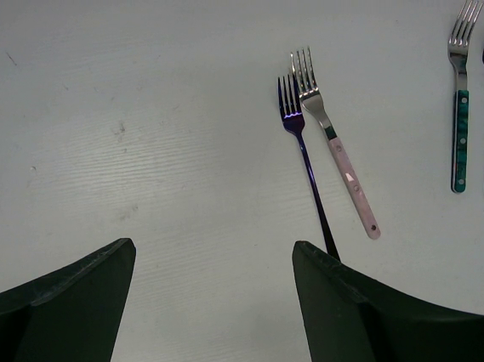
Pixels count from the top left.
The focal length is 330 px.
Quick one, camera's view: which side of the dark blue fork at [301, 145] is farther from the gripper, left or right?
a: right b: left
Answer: a: right
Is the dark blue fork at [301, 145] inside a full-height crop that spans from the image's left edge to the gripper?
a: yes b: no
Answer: b: no
